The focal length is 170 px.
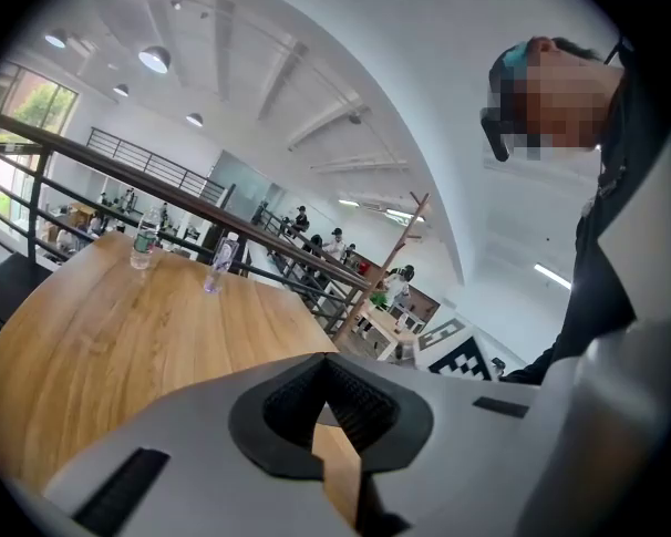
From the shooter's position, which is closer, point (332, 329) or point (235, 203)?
point (332, 329)

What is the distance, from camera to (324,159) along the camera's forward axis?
4890mm

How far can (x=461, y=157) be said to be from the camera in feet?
4.701

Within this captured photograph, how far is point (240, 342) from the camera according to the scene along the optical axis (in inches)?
16.24

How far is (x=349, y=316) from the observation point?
100.0 centimetres

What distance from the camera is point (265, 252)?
147.51 inches

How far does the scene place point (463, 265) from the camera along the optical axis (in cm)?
269.4

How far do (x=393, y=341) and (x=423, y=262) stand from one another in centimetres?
359.2

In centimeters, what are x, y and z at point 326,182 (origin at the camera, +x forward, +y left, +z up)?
(599.3, 33.7, 332.6)

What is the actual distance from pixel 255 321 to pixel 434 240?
16.260 ft

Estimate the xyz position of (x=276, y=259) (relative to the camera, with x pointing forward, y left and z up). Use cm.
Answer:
(357.1, 131.7, 20.0)

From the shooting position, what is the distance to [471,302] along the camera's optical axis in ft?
10.931

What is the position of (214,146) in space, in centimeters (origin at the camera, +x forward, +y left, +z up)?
(372.9, 367.8, 380.2)

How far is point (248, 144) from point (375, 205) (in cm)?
452.6

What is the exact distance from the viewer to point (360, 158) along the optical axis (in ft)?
12.456

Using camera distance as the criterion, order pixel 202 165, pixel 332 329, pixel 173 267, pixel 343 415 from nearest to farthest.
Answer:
1. pixel 343 415
2. pixel 173 267
3. pixel 332 329
4. pixel 202 165

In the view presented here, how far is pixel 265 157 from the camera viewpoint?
4669mm

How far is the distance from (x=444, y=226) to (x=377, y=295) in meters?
1.264

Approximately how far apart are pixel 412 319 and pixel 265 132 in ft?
22.966

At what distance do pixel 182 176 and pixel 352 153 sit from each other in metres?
5.074

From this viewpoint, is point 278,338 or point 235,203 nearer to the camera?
point 278,338

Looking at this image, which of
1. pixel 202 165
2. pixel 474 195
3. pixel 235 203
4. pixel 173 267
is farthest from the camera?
pixel 235 203
